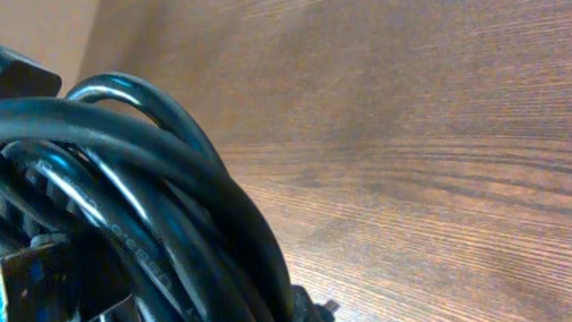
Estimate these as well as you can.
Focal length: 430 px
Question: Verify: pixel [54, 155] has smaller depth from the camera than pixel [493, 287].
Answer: yes

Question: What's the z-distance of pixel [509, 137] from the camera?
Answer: 26.0 cm

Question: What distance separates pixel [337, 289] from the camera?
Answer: 31.0 cm

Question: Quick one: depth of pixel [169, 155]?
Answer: 7.8 cm

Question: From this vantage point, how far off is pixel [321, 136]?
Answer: 35.5 cm

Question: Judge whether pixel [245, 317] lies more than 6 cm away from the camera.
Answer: yes

